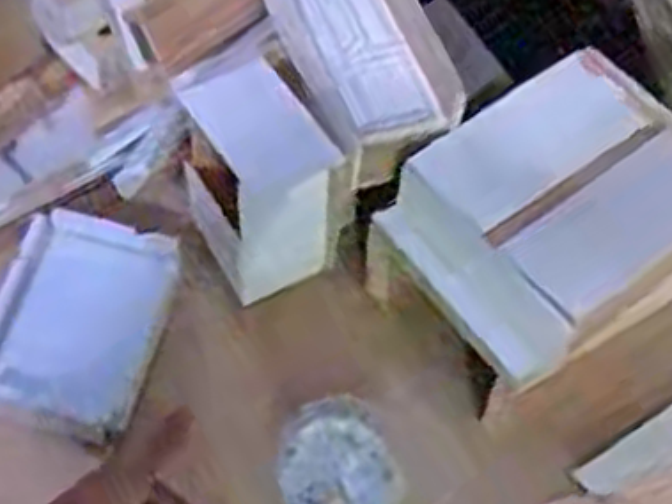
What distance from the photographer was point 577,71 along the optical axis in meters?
0.761

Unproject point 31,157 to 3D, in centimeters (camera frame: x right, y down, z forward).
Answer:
(-24.7, -7.7, 86.8)

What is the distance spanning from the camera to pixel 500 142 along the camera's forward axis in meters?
0.749

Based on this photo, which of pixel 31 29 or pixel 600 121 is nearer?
pixel 600 121

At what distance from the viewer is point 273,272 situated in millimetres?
804

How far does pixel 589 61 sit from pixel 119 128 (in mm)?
341

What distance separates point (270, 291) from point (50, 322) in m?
0.166

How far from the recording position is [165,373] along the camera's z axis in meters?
0.791

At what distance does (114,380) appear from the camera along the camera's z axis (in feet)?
2.551

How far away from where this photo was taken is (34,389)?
754 mm

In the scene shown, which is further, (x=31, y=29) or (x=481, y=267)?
(x=31, y=29)

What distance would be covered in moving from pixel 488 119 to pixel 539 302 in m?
0.127

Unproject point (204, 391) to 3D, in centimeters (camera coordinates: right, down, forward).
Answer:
(-9.5, 10.1, 78.9)

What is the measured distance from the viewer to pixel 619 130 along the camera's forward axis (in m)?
0.756

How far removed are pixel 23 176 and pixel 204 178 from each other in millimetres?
149

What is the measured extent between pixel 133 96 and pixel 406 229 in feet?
0.787

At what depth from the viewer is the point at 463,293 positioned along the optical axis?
75.2cm

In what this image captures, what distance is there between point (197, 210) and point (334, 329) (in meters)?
0.147

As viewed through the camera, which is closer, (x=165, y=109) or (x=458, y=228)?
(x=458, y=228)

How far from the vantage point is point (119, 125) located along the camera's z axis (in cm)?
82.3

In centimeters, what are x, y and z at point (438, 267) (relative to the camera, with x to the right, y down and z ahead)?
(6.9, 1.0, 75.0)
